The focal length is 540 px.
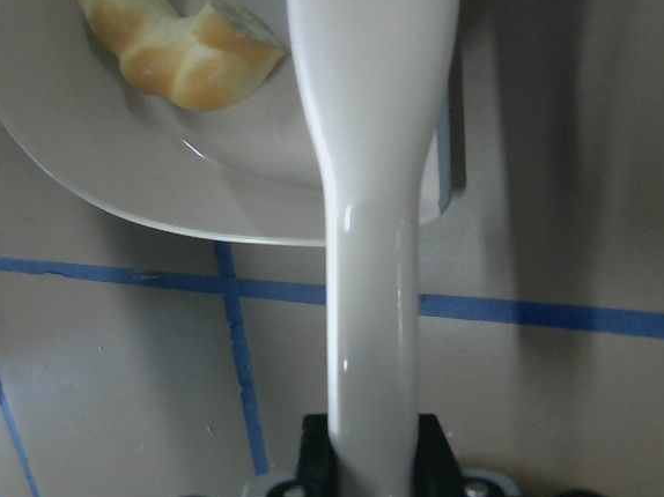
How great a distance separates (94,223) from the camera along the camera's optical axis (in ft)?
0.986

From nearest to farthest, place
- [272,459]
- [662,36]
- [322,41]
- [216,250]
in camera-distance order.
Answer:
[322,41] < [662,36] < [216,250] < [272,459]

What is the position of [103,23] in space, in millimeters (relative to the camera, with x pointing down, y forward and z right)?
(-91, 217, -92)

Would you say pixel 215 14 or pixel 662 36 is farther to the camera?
pixel 215 14

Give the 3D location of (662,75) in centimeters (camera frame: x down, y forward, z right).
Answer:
(-5.2, 16.3, 10.0)

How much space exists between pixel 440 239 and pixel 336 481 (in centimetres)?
10.9

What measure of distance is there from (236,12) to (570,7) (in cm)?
11.9

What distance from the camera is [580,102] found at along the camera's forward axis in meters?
0.175

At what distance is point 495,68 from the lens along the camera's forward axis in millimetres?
183

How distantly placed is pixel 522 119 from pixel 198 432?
0.825 ft

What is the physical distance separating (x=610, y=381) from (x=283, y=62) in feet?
0.571

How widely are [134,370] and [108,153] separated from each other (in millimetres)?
150

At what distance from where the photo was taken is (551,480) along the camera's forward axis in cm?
22.5

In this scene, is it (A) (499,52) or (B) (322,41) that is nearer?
(B) (322,41)

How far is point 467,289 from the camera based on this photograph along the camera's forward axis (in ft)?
0.701

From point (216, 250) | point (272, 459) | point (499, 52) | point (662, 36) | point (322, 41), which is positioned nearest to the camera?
point (322, 41)

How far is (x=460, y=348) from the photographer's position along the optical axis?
0.733 ft

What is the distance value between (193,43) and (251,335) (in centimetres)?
14.1

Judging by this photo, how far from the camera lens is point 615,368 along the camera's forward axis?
19.8 centimetres

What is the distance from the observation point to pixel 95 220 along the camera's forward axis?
299mm

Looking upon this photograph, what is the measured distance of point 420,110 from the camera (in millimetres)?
126

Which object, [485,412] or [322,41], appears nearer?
[322,41]

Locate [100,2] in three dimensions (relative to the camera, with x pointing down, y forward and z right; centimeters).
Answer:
(-9.8, 21.5, -9.3)
